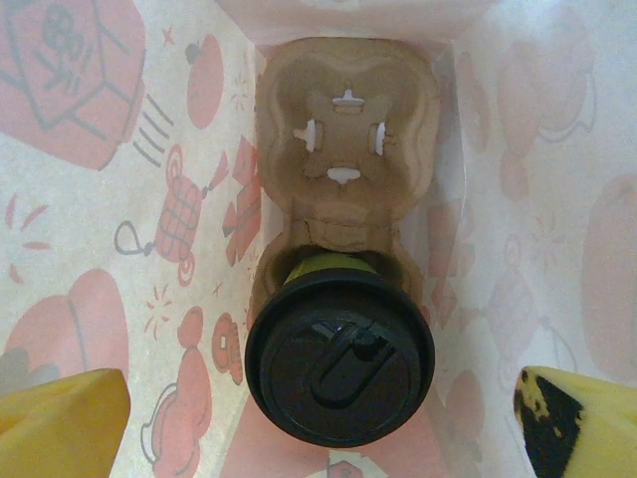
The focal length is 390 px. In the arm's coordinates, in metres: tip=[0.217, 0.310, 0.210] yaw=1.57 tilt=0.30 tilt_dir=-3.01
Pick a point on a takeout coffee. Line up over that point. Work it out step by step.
Takeout coffee: pixel (338, 353)
Going straight down, the gripper lands at: (326, 291)
Offset right in the image ≈ 0.005 m
Offset up in the image ≈ -0.026 m
Image right, in the arm's axes = (cos(yaw), sin(yaw)) = (cos(1.57), sin(1.57)) = (0.001, 1.000)
Image up, in the arm's axes = (-sin(yaw), cos(yaw)) = (-1.000, 0.001)
Move = offset right × image right + offset up × image up = 0.005 × (0.001, 1.000) + (-0.026) × (-1.000, 0.001) = (0.026, 0.005) m
New position = tip + move = (0.217, 0.310) + (0.026, 0.005) = (0.243, 0.315) m
Length of the move = √(0.026² + 0.005²) = 0.026 m
Already lined up (within 0.02 m)? 0.026 ≥ 0.02, so no
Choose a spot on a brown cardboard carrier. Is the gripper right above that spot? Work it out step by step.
Brown cardboard carrier: pixel (346, 140)
Going straight down, the gripper lands at: (326, 291)
Offset right in the image ≈ 0.013 m
Offset up in the image ≈ 0.074 m
Image right, in the arm's axes = (cos(yaw), sin(yaw)) = (cos(1.57), sin(1.57)) = (0.001, 1.000)
Image up, in the arm's axes = (-sin(yaw), cos(yaw)) = (-1.000, 0.001)
Move = offset right × image right + offset up × image up = 0.013 × (0.001, 1.000) + 0.074 × (-1.000, 0.001) = (-0.074, 0.013) m
New position = tip + move = (0.217, 0.310) + (-0.074, 0.013) = (0.143, 0.323) m
Length of the move = √((-0.074)² + 0.013²) = 0.075 m
Lined up (within 0.02 m)? 0.075 ≥ 0.02, so no
